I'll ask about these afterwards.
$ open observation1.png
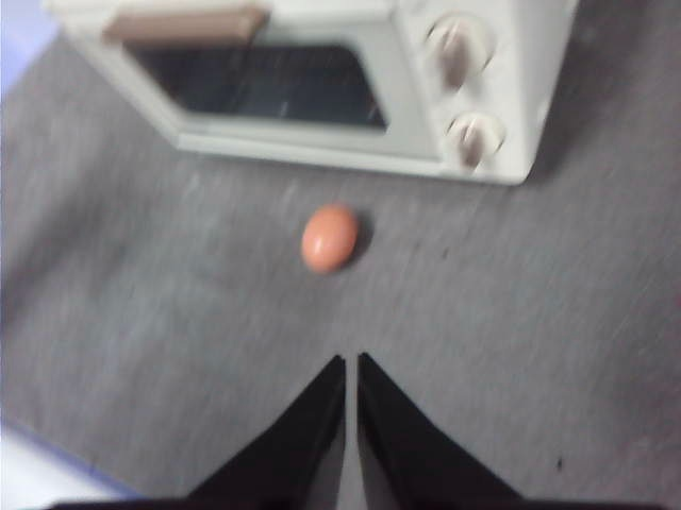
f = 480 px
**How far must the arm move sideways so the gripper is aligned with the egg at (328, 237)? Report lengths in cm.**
1.6 left

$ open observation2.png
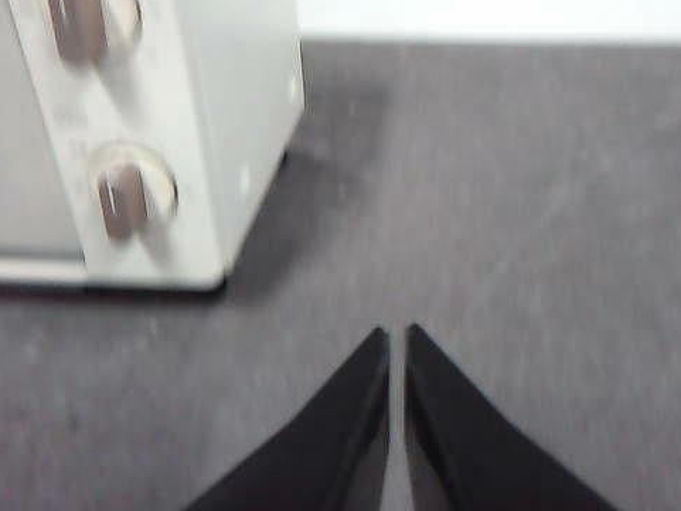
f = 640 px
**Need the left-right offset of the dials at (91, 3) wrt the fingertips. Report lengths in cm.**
10.6 left

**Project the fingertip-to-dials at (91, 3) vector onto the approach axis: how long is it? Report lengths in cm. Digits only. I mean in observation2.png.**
12.8

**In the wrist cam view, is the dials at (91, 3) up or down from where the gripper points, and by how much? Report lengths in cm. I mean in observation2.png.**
5.3 up

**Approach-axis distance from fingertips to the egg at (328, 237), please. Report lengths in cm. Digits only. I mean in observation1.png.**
25.2

